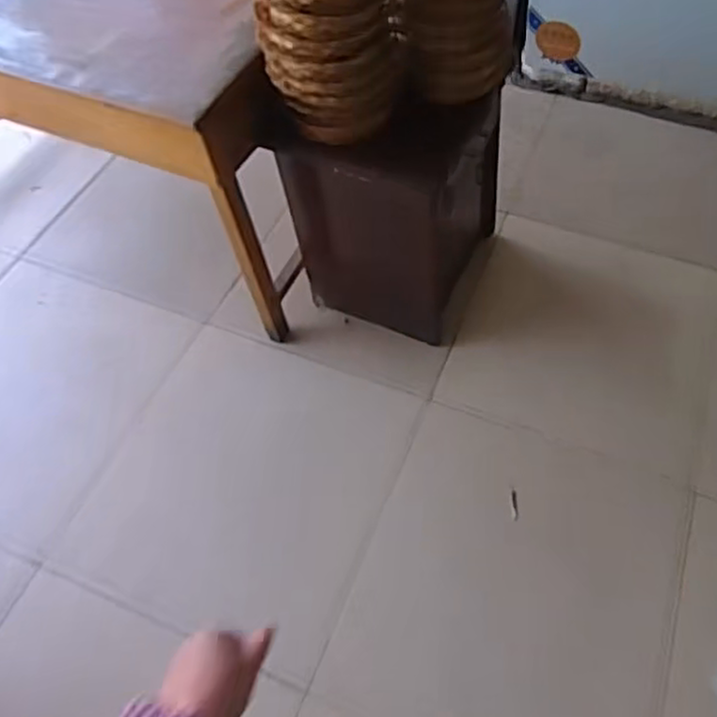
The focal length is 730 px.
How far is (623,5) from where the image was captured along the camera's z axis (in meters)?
1.909

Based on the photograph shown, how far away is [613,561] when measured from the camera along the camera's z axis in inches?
60.07

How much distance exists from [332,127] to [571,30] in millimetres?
1175

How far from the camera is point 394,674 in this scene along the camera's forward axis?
1524 millimetres

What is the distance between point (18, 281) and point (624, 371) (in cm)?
156.6

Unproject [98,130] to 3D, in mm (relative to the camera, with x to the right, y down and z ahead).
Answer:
(-594, -539, 1679)

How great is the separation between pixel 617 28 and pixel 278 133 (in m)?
1.199

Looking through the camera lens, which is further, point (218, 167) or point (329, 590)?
point (329, 590)

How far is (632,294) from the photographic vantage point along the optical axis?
173.6cm

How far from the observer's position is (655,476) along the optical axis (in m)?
1.551

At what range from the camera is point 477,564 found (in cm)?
157.1

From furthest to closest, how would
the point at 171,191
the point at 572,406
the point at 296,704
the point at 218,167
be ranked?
the point at 171,191 > the point at 572,406 > the point at 296,704 > the point at 218,167

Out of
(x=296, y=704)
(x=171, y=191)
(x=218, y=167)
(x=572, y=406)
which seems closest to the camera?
(x=218, y=167)

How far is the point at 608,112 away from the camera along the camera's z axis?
75.23 inches

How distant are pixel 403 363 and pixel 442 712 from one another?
68.9 cm

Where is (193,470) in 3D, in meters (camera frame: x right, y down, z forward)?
(-0.341, 0.211, 1.709)

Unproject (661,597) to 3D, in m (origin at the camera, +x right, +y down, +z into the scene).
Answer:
(0.600, 0.446, 1.490)

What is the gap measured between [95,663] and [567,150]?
165.1 cm

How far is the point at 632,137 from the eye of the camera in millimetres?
1814

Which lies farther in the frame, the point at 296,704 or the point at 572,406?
the point at 572,406

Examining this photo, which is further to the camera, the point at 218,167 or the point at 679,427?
the point at 679,427

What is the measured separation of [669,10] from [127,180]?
1.633 metres

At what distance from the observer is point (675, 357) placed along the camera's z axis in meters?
1.652
